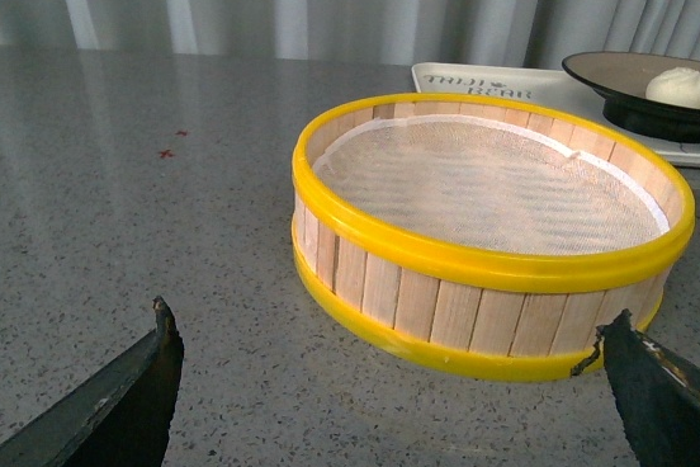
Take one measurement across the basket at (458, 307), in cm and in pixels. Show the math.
True size ≈ 18.1 cm
Edges: (296, 201), (668, 272)
Apparent size = sqrt((668 - 296)^2 + (272 - 201)^2) = 379 px
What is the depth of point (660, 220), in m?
0.280
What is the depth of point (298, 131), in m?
0.486
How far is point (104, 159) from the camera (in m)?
0.418
